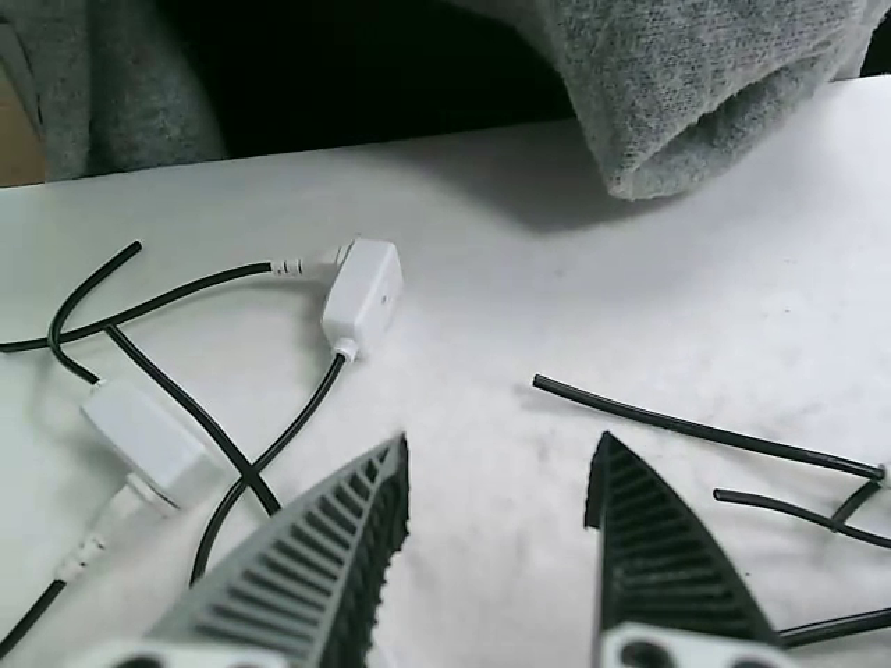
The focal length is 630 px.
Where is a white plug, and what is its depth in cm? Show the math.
Position in the image: (366, 291)
Opposite edges: (341, 353), (385, 243)
Apparent span = √((385 − 341)² + (353 − 243)²) = 118 px
True span ≈ 4.9 cm
Depth = focal length × true span / apparent span = 630 × 4.9 / 118 = 26.2 cm
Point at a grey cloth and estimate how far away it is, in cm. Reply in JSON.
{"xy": [678, 84], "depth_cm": 25.7}
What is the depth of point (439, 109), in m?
0.392
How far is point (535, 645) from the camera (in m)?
0.202
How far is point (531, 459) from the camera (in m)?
0.236
